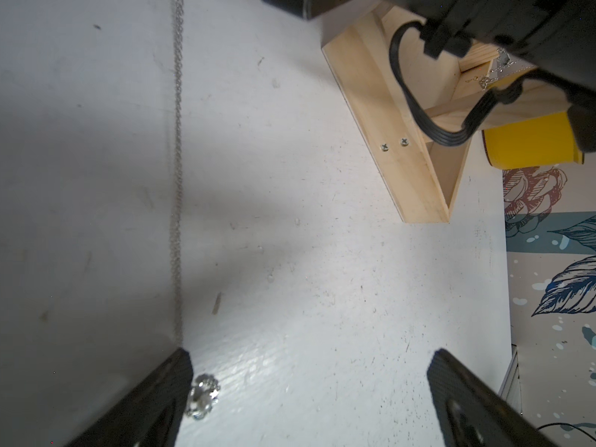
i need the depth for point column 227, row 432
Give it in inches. 4.4 in
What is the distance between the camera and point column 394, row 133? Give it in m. 0.165 m
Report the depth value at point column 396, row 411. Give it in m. 0.207 m
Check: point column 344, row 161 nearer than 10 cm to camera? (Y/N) N
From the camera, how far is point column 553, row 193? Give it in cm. 53.0 cm
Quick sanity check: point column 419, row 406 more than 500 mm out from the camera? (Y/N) N
